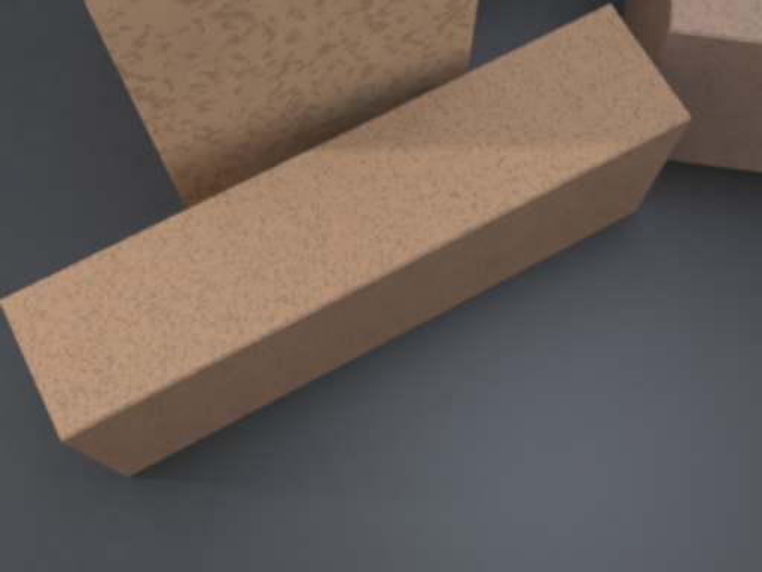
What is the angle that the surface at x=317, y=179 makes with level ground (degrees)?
0
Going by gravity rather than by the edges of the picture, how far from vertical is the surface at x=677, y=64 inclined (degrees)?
0
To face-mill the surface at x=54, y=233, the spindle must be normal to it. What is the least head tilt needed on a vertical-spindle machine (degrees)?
0
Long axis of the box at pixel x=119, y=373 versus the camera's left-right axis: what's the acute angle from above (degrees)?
28
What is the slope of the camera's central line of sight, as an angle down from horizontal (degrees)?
72
